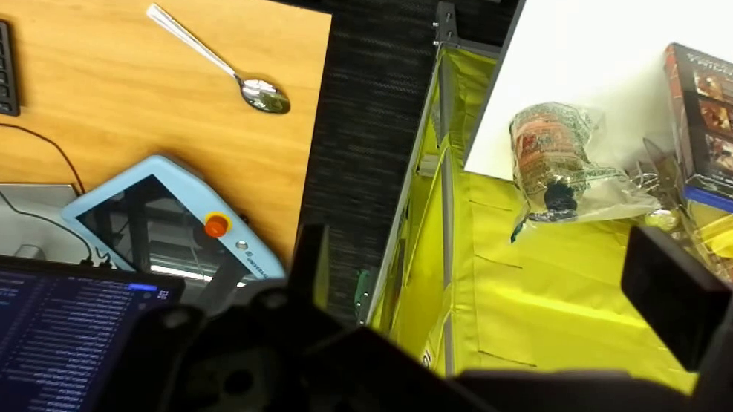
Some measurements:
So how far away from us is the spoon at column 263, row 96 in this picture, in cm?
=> Roughly 67.7 centimetres from the viewpoint.
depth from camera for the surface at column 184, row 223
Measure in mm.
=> Roughly 772 millimetres from the viewpoint.
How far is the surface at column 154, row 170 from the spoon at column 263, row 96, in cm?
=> About 17.5 centimetres, straight-line.
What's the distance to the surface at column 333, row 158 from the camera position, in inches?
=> Roughly 63.9 inches from the viewpoint.
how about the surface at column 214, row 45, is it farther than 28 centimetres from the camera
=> Yep
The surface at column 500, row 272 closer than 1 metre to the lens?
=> Yep
